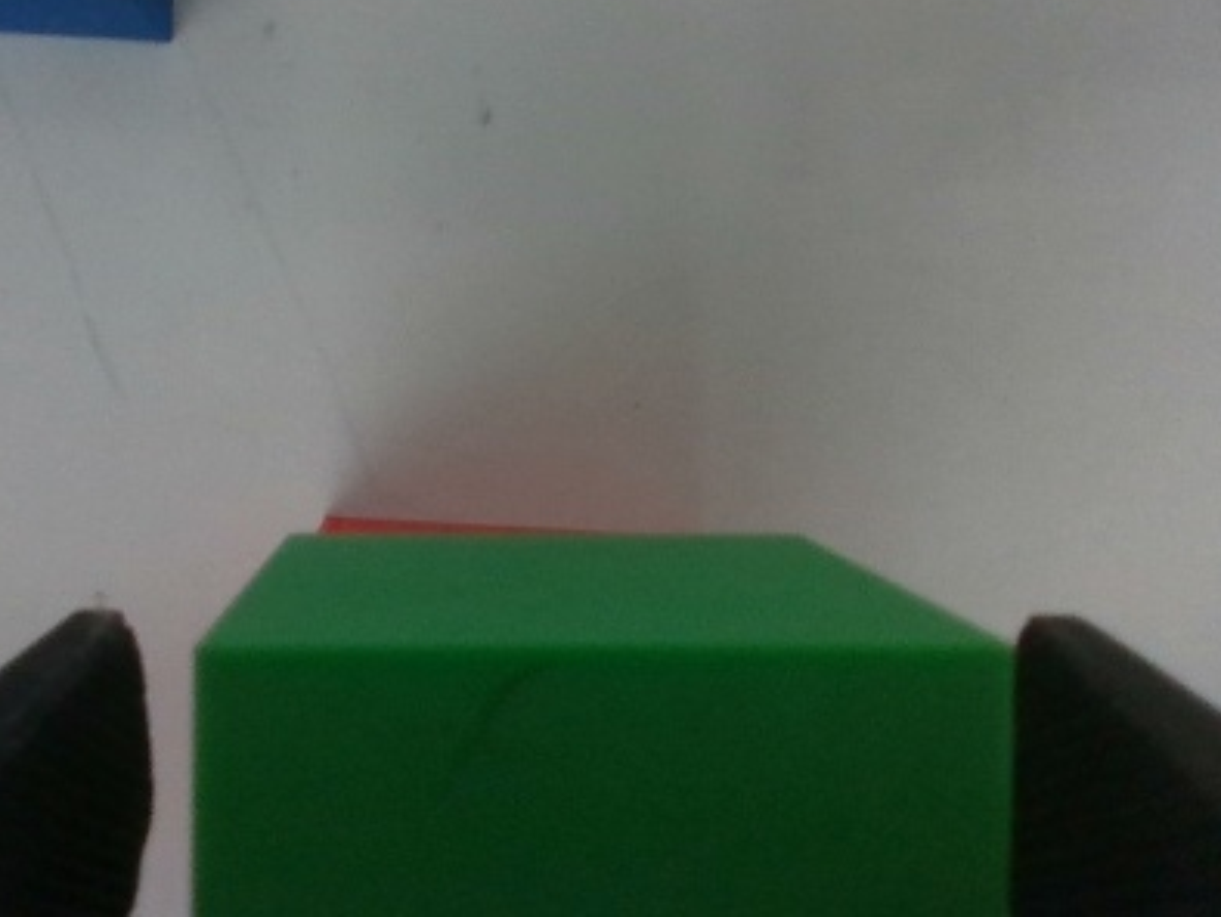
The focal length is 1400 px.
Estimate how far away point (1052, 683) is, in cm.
10.9
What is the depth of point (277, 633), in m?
0.096
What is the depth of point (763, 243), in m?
0.179
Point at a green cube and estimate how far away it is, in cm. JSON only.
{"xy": [537, 726], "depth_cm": 9.1}
